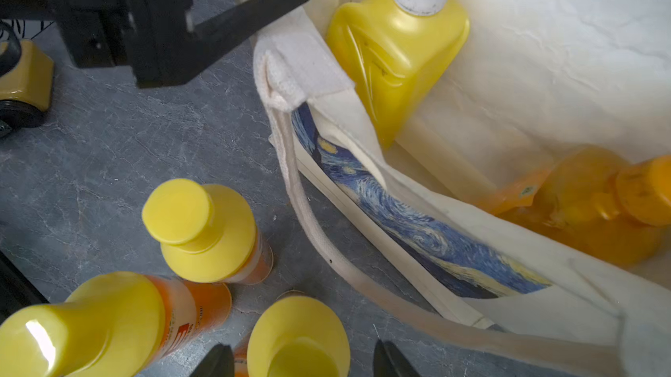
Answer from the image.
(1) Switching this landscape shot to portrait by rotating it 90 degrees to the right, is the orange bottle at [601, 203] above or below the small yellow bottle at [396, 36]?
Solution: below
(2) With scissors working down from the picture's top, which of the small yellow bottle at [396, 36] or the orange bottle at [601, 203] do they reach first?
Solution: the small yellow bottle
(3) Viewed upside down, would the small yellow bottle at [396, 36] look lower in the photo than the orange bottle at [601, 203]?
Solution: yes
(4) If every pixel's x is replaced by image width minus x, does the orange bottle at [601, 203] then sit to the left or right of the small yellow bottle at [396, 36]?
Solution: left
